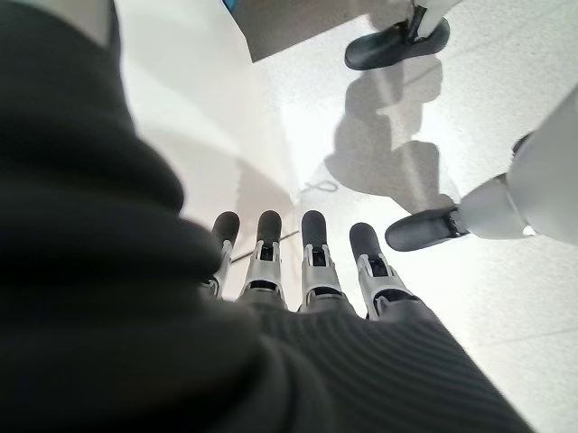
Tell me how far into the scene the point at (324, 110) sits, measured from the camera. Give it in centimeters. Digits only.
55.6

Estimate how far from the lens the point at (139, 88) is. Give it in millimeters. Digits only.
192

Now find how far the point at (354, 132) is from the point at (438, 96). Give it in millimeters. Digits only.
158

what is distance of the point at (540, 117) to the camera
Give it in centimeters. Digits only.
45.1

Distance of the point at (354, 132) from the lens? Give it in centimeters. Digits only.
53.9

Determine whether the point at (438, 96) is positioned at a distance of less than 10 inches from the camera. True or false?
False.

